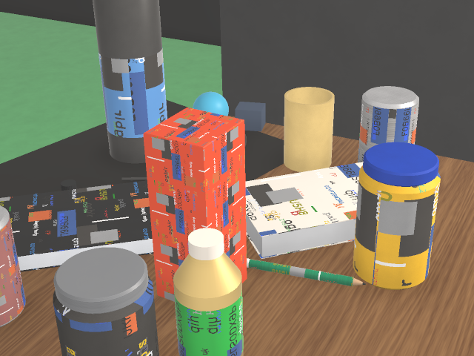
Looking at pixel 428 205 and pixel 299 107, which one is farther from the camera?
pixel 299 107

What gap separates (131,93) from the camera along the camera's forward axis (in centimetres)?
97.3

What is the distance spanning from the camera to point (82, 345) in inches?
22.30

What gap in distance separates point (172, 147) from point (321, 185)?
294 millimetres

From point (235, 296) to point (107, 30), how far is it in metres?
0.47

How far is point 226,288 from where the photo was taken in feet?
1.96

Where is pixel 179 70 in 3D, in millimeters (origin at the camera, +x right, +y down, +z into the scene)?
(-279, -523, 3463)

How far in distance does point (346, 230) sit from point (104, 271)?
34.0cm

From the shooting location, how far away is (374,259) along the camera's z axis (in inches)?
28.90

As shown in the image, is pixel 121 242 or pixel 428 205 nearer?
pixel 428 205

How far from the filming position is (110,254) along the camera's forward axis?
23.68 inches

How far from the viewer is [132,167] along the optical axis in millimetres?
1012

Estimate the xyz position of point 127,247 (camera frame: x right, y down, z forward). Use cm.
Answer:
(-12.4, 7.8, 80.7)

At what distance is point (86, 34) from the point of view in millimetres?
4028

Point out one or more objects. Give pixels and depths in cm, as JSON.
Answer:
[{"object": "mug", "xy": [308, 128], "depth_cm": 95.6}, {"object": "jar", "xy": [395, 215], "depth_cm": 70.1}]

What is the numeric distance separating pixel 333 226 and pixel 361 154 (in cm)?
18.5

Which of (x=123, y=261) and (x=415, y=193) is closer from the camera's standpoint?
(x=123, y=261)

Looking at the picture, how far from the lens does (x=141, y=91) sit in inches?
38.36
